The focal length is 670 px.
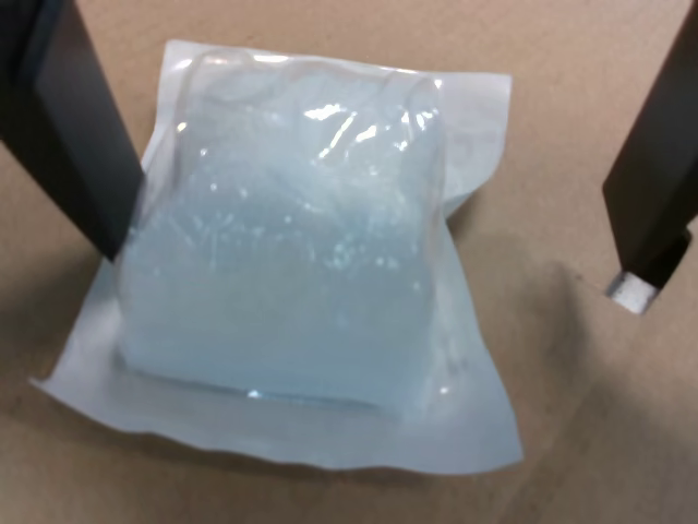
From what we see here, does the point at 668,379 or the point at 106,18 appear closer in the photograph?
the point at 668,379

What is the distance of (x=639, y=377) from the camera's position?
115 millimetres

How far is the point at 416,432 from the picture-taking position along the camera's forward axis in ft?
0.323

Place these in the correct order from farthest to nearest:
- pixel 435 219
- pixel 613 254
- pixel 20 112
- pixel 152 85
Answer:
pixel 152 85 → pixel 613 254 → pixel 435 219 → pixel 20 112

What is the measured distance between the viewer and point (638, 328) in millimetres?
122

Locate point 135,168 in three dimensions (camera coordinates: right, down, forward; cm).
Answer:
(-3.5, -1.5, 11.0)

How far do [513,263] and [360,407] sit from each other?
0.153 feet

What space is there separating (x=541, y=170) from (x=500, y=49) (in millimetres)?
44

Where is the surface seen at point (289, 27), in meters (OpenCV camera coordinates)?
(-0.016, -0.059, 0.172)

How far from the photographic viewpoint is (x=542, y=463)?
0.104 meters

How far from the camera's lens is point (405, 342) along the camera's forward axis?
3.73 inches

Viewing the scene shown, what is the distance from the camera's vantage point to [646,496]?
0.102 m

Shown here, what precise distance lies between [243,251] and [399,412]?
3.4 centimetres

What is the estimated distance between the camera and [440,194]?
110mm

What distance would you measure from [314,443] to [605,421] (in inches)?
1.88

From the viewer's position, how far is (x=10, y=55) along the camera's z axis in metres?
0.078

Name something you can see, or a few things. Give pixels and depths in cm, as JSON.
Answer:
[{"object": "cotton packet", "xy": [307, 274], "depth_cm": 8.9}, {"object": "brown cardboard", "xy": [589, 438], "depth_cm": 10.8}]

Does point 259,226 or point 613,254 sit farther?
point 613,254
